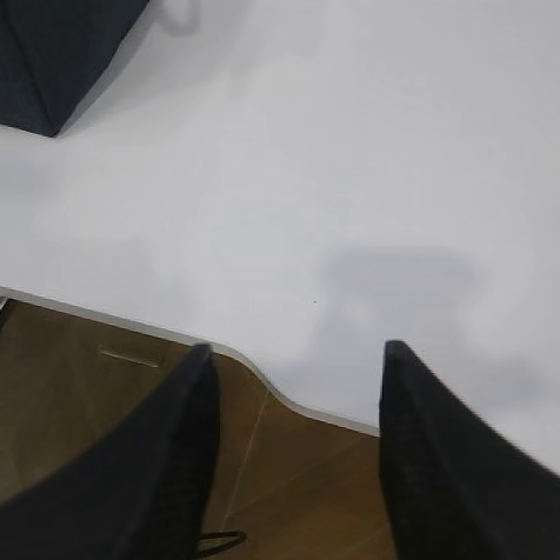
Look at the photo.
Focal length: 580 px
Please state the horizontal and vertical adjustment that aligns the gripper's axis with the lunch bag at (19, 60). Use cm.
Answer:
18.0 cm to the left, 3.4 cm up
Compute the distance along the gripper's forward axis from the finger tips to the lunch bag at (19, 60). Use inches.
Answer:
12.5 in
